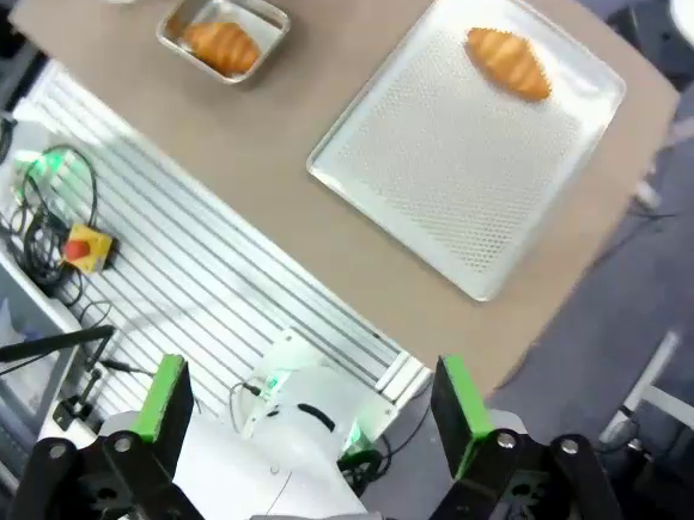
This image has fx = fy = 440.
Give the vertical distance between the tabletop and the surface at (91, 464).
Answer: Its height is 50.6 cm.
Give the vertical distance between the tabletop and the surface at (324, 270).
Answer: It's 0.0 cm up.
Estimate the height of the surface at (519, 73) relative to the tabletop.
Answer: Its height is 4.0 cm.
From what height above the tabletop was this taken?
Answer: It's 58.3 cm up.
